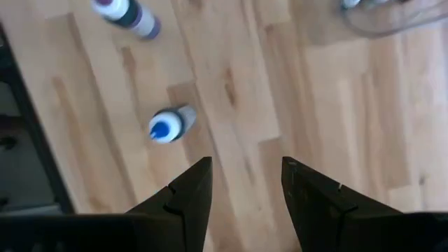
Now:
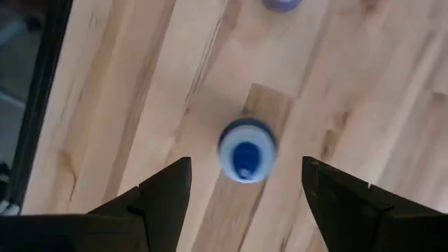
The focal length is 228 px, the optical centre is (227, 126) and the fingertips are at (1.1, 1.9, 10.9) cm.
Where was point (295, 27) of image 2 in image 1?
[166, 42]
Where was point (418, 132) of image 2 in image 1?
[273, 58]
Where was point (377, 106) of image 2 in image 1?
[241, 55]
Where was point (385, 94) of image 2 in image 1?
[240, 45]
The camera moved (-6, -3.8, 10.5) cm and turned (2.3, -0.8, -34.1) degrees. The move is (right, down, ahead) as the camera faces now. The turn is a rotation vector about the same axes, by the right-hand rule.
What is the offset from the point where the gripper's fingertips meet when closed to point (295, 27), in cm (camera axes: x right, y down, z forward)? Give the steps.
In image 1: (166, 42)
Lens distortion: small
With the camera's turn undone = (166, 42) rotated by (-2.3, 0.8, 34.1) degrees = (224, 34)
Disparity in x = 224 − 295 = -71 px
Pixels from centre = 224 − 227 = -3 px
Depth = (focal length × move right − pixels from centre × move ahead) / disparity = (228 × (-6) − (-3) × 10.5) / (-71) = (-1368 − (-31.5)) / (-71) = -1336.5 / (-71) = 18.8 cm
Right of the camera = (x − centre x) × depth / focal length = (295 − 227) × 18.8 / 228 = 5.6 cm
Down from the camera = (y − centre y) × depth / focal length = (27 − 126) × 18.8 / 228 = -8.2 cm
Offset = (right, down, depth) − fingertips = (5.6, -8.2, 18.8) − (1.1, 1.9, 10.9) = (4.5, -10.1, 7.9) cm
If I closed now, would that point be between the fingertips? no
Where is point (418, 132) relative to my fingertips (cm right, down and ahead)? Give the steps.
In image 1: (273, 58)
Lens distortion: small
With the camera's turn undone = (273, 58) rotated by (-2.3, 0.8, 34.1) degrees = (303, 105)
Disparity in x = 303 − 418 = -115 px
Pixels from centre = 303 − 227 = 76 px
Depth = (focal length × move right − pixels from centre × move ahead) / disparity = (228 × (-6) − 76 × 10.5) / (-115) = (-1368 − 798) / (-115) = -2166 / (-115) = 18.8 cm
Right of the camera ≈ 16.0 cm
Down from the camera ≈ 0.5 cm
Offset = (right, down, depth) − fingertips = (16.0, 0.5, 18.8) − (1.1, 1.9, 10.9) = (14.9, -1.4, 7.9) cm
If I closed now, would that point be between the fingertips? no
